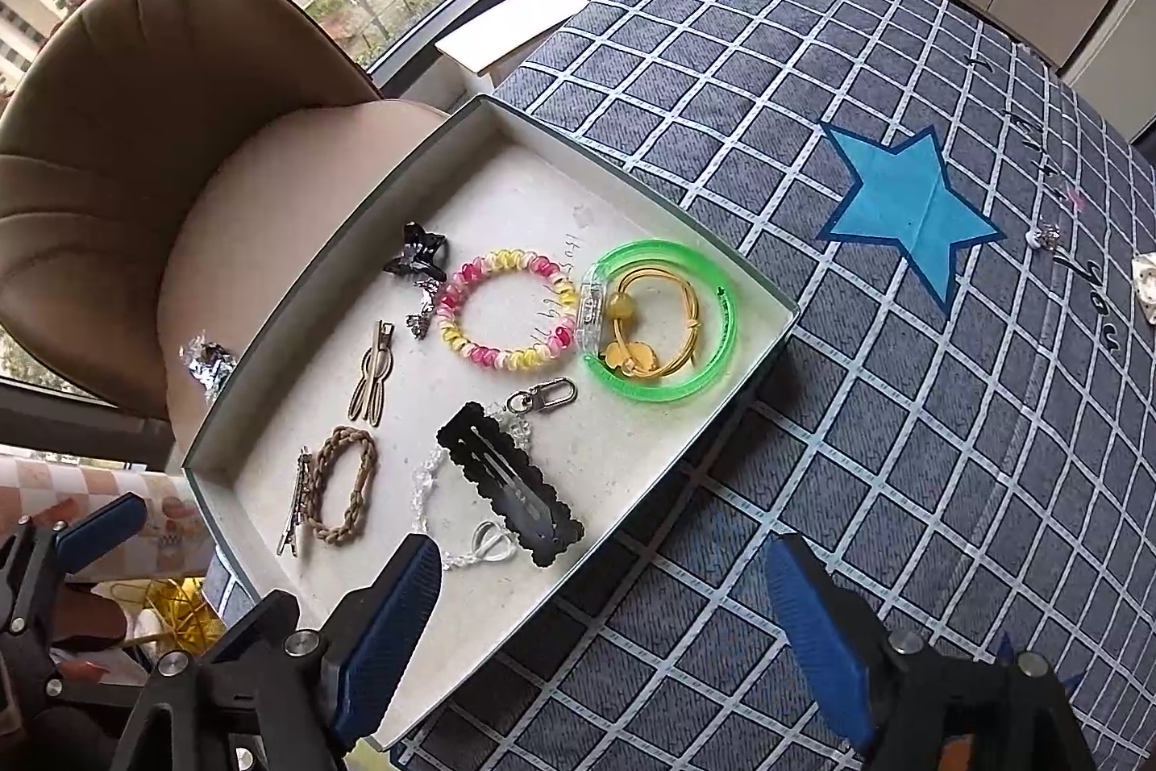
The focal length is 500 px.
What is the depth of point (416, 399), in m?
0.24
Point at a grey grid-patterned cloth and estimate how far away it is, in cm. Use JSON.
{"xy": [984, 471], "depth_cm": 20.6}
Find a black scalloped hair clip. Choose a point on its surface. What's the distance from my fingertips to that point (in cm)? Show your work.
Where the fingertips would meet: pixel (606, 549), depth ≈ 12.9 cm
Black scalloped hair clip: pixel (496, 467), depth ≈ 22.5 cm
Ahead = object depth - fingertip depth = 22.5 - 12.9 = 9.6 cm
Right of the fingertips ≈ -5.0 cm
Down from the fingertips ≈ -1.1 cm
Straight-line distance = √(ahead² + right² + down²) = √(9.6² + (-5.0)² + (-1.1)²) = 10.9 cm
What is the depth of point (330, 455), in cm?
24.4
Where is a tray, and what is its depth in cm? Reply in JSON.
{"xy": [492, 179], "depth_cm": 25.9}
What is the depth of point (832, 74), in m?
0.25
